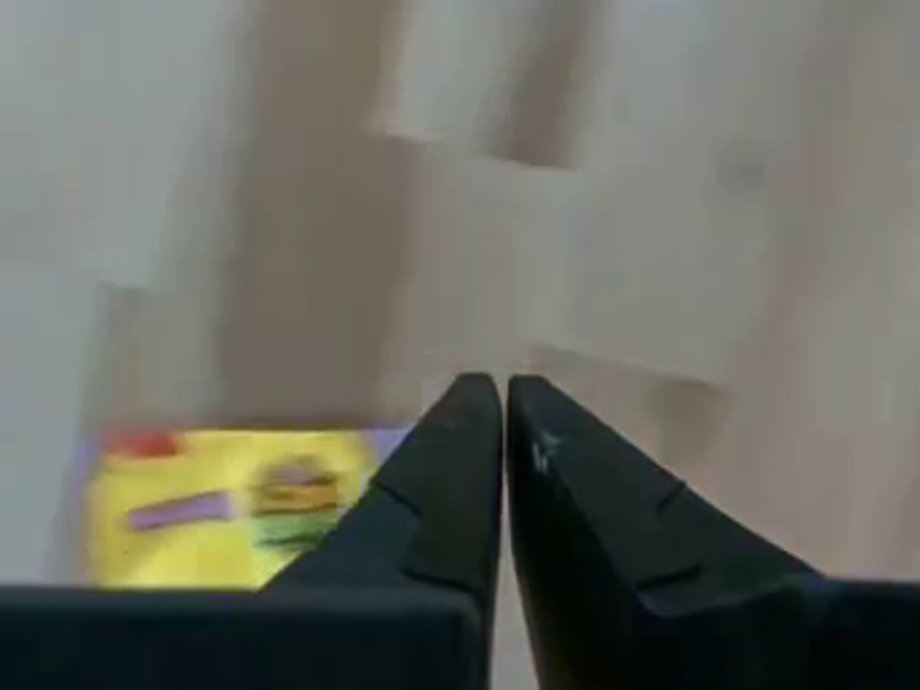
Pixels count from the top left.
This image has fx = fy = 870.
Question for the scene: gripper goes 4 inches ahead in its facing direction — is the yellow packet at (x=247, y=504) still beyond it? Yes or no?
No.
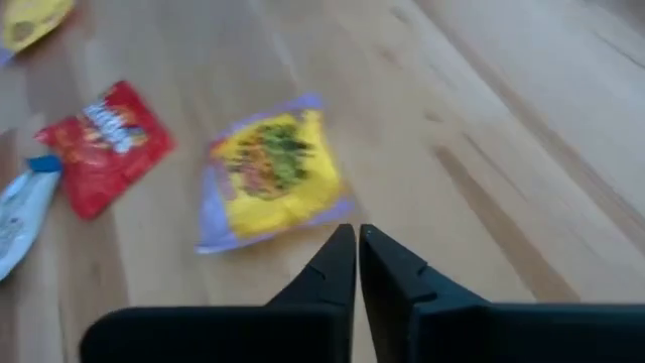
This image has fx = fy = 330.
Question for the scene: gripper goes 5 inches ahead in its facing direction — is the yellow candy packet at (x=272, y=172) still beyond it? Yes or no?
No.
